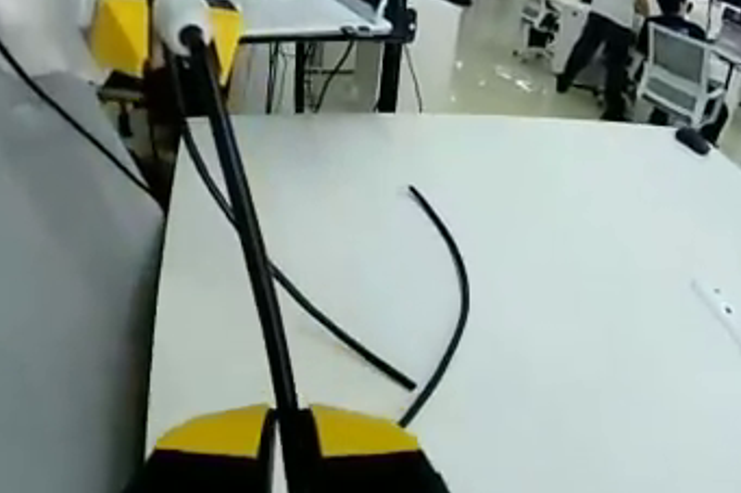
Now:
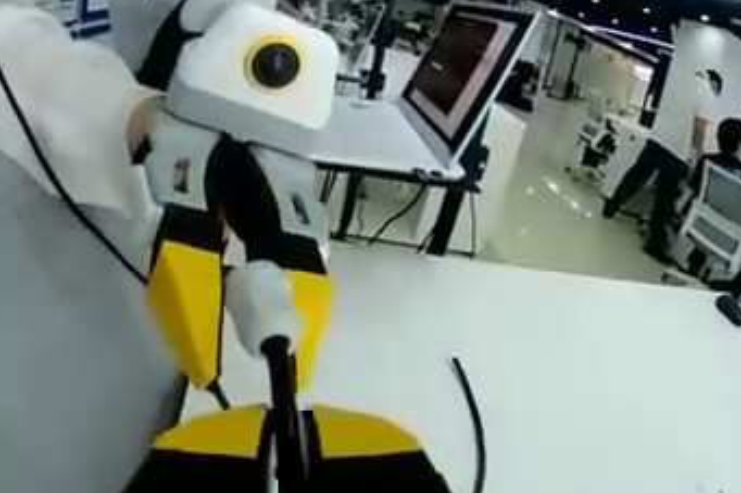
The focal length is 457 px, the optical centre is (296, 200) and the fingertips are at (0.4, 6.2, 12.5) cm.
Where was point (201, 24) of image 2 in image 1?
out of view
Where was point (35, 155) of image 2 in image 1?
out of view
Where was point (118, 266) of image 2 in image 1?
[79, 137]
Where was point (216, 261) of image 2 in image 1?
[144, 3]
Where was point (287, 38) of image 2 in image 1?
out of view
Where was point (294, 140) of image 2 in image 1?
out of view
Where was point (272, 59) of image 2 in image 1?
out of view
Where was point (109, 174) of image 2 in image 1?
[56, 36]
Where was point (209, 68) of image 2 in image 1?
out of view
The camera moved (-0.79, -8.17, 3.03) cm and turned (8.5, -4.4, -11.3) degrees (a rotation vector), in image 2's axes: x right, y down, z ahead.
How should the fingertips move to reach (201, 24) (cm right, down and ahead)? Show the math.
In image 1: out of view, so can't triangulate
Depth by eye ≈ 20.6 cm
Right of the camera ≈ -4.6 cm
Down from the camera ≈ -8.5 cm
Offset = (right, down, depth) - fingertips = (-4.6, -8.5, 20.6) - (0.4, 6.2, 12.5) = (-5.0, -14.7, 8.1) cm
Between the fingers? no
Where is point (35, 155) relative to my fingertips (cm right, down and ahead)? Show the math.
In image 1: out of view, so can't triangulate
Depth by eye ≈ 24.4 cm
Right of the camera ≈ -15.8 cm
Down from the camera ≈ -2.7 cm
Offset = (right, down, depth) - fingertips = (-15.8, -2.7, 24.4) - (0.4, 6.2, 12.5) = (-16.2, -8.9, 11.9) cm
Between the fingers? no
